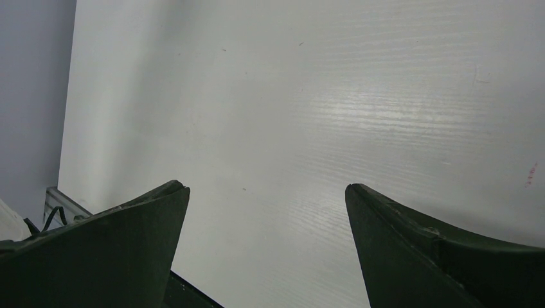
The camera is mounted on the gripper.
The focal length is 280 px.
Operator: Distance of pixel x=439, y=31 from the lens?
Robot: 20.7 cm.
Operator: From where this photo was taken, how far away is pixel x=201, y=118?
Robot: 36.0 cm.
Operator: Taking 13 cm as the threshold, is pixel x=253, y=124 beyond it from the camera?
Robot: Yes.
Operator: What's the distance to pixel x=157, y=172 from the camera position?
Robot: 41.2 cm.
